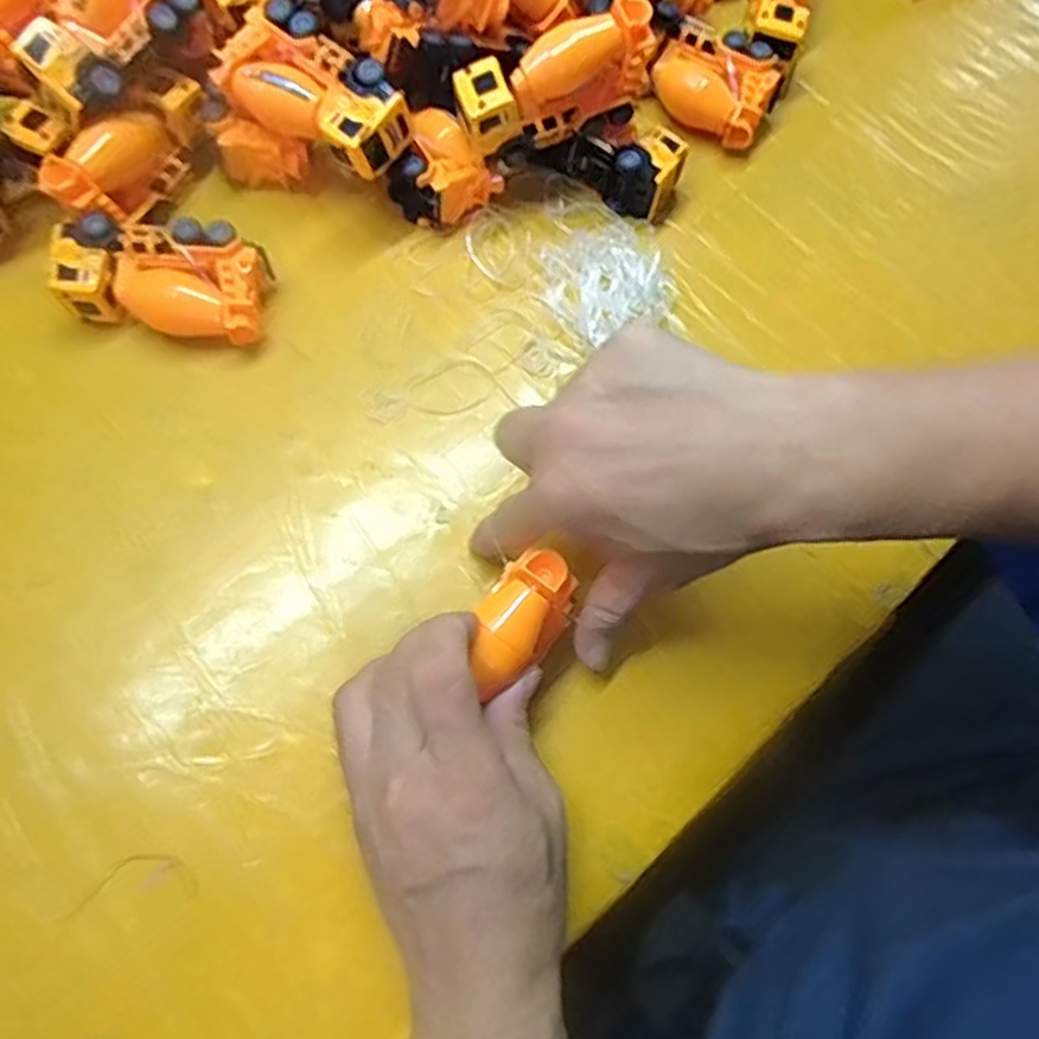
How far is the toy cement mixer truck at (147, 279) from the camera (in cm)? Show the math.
Endpoints: (49, 260), (274, 287)
Real span ≈ 11.9 cm
Span in the image = √((274 − 49)² + (287 − 260)²) = 227 px
Focal length ≈ 780 px
Distance from the camera = focal length × real span / span in the image = 780 × 11.9 / 227 = 40.9 cm
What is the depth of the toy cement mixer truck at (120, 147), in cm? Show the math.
Endpoints: (47, 197), (200, 87)
Real span ≈ 10.2 cm
Span in the image = √((200 − 47)² + (197 − 87)²) = 188 px
Distance from the camera = focal length × real span / span in the image = 780 × 10.2 / 188 = 42.3 cm
